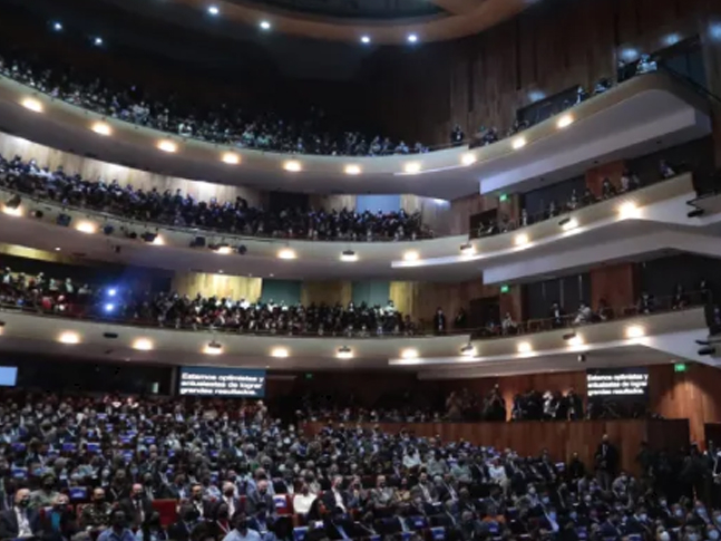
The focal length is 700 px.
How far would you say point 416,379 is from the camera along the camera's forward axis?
71.9 ft

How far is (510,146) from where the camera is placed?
19.1 metres

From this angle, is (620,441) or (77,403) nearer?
(620,441)

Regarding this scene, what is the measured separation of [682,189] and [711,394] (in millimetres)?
4578

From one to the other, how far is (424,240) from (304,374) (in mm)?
5503

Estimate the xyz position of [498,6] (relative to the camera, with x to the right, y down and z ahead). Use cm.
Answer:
(423, -801, 2084)

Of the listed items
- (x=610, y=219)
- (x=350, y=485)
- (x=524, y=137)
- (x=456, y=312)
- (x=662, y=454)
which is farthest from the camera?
(x=456, y=312)

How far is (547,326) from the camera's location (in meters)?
17.4

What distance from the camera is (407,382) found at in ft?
72.0

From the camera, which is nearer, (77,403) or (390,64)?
(77,403)

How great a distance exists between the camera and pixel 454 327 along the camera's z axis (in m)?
20.7

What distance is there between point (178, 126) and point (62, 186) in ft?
13.4

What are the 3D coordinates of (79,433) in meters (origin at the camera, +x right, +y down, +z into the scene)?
(-4.60, 2.72, 12.32)

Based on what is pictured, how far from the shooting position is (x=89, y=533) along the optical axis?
23.4 ft

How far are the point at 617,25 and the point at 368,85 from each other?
33.0 ft

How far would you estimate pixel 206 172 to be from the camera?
22259 mm

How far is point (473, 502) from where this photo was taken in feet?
30.5

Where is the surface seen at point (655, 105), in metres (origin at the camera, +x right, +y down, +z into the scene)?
(6.90, -3.86, 15.53)

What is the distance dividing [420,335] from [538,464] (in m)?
7.04

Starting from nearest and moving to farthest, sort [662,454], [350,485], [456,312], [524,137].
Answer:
[350,485] < [662,454] < [524,137] < [456,312]

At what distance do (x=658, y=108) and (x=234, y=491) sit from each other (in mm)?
12667

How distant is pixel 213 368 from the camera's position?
20.1 metres

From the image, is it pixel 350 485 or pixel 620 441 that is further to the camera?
pixel 620 441
